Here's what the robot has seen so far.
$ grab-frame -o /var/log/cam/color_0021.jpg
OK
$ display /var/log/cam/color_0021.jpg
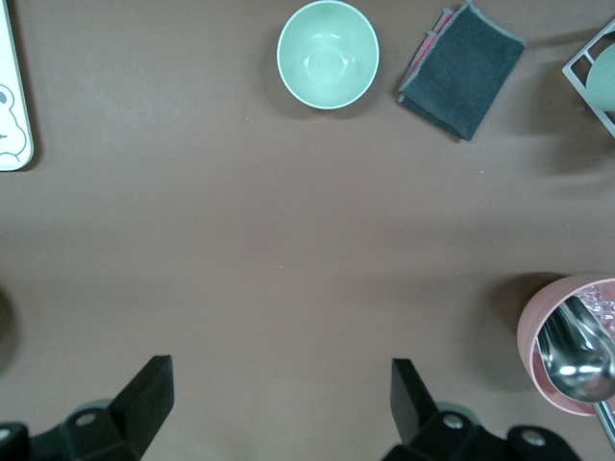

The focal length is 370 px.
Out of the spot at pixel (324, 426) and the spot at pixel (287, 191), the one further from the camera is the spot at pixel (324, 426).
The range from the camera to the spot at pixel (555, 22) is 46.7 cm.
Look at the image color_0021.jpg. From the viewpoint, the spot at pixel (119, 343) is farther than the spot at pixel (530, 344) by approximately 7.4 cm.
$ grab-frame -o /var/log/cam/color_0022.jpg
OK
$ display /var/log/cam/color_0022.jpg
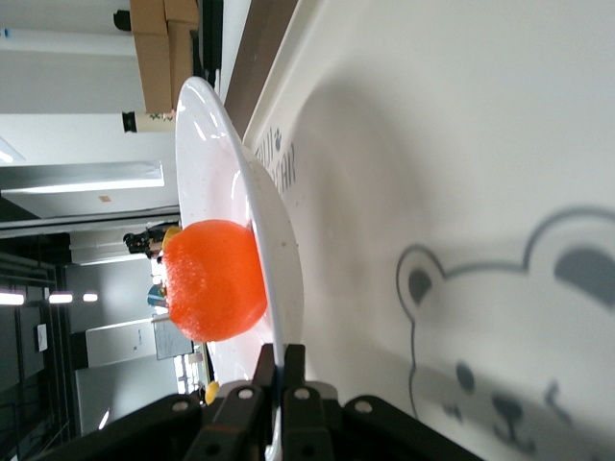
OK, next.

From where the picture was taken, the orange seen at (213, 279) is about 18.4 cm away.
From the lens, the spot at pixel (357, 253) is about 19.4 cm away.
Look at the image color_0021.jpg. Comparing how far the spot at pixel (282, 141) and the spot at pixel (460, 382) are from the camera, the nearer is the spot at pixel (282, 141).
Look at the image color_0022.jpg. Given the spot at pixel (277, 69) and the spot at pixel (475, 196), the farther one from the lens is the spot at pixel (277, 69).
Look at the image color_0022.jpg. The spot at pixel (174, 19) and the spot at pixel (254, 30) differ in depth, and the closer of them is the spot at pixel (254, 30).
